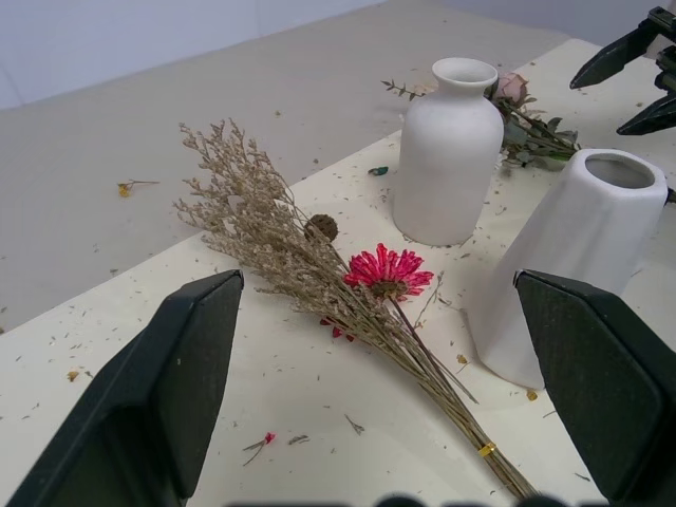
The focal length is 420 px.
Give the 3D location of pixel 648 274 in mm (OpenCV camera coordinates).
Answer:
(245, 15, 325)

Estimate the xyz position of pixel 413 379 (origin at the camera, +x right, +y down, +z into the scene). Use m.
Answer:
(0.048, 0.079, 0.265)

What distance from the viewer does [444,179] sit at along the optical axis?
30.1cm

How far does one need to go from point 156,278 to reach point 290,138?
230 mm

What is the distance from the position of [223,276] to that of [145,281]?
0.260m

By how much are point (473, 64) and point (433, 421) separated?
0.243 meters

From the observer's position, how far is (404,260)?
258 mm

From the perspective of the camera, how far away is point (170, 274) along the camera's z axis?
32.6cm

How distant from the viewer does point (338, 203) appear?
0.389 m

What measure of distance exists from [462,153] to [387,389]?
0.548 ft

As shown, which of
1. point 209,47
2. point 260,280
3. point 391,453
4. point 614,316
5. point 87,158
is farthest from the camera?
point 209,47

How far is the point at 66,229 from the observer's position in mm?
364

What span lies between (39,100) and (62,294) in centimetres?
37.9

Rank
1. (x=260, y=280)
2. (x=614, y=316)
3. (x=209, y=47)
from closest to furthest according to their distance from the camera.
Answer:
(x=614, y=316), (x=260, y=280), (x=209, y=47)

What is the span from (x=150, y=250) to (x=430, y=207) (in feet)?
0.762

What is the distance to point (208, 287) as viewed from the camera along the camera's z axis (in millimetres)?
83

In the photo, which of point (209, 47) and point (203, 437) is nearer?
point (203, 437)

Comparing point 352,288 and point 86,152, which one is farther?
point 86,152

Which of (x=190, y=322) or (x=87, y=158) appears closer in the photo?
(x=190, y=322)

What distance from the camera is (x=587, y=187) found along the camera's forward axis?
182 millimetres

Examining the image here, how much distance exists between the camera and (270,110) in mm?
521

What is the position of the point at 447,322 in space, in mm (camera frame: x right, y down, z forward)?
(77, 47, 294)

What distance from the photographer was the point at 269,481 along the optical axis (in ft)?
0.734
